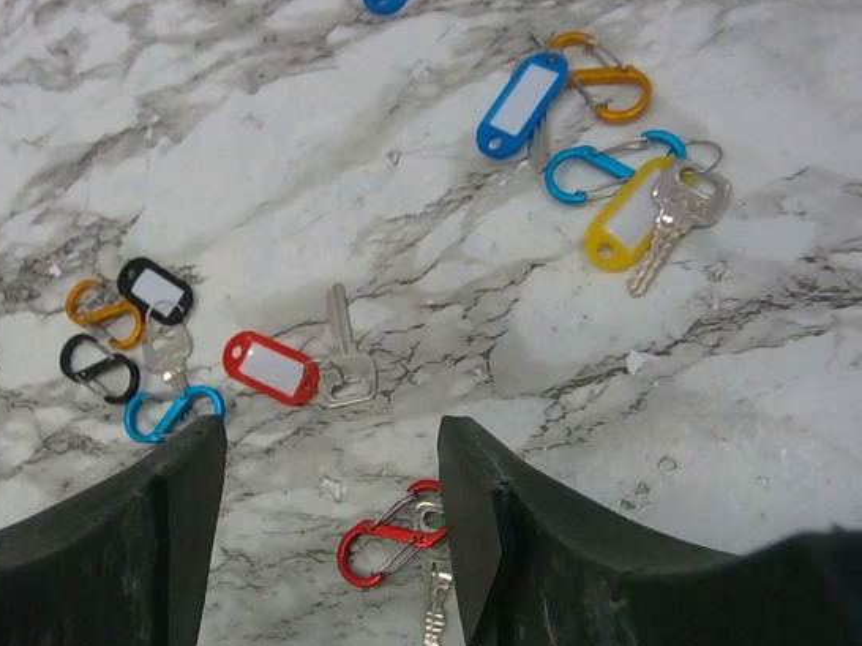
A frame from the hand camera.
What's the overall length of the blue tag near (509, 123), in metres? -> Around 0.049 m long.
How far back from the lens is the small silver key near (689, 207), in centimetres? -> Estimated at 22.5 cm.
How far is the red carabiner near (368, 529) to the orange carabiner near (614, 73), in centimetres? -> Somewhere around 20.4 cm.
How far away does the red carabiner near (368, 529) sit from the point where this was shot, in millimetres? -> It's 232 mm away.
